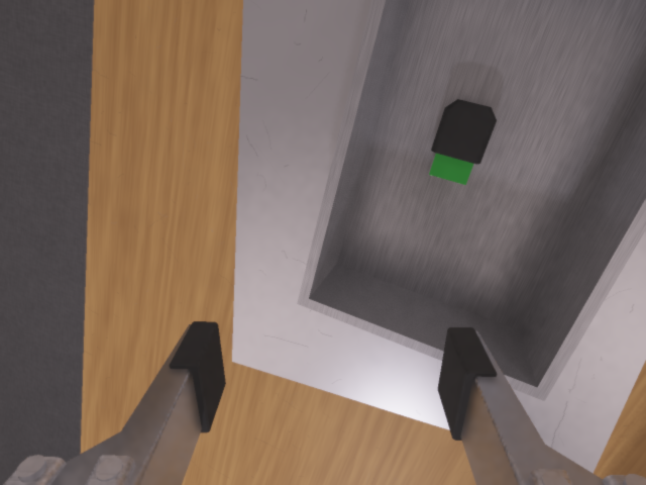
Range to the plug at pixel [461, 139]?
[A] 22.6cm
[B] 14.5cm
A
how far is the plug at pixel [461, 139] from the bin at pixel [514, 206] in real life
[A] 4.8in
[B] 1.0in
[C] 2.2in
C
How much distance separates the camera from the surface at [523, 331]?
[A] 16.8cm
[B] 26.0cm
B
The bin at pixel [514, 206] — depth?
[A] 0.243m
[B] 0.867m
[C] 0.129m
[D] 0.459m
A
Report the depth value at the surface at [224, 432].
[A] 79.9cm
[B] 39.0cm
B
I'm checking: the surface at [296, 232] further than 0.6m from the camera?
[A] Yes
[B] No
B
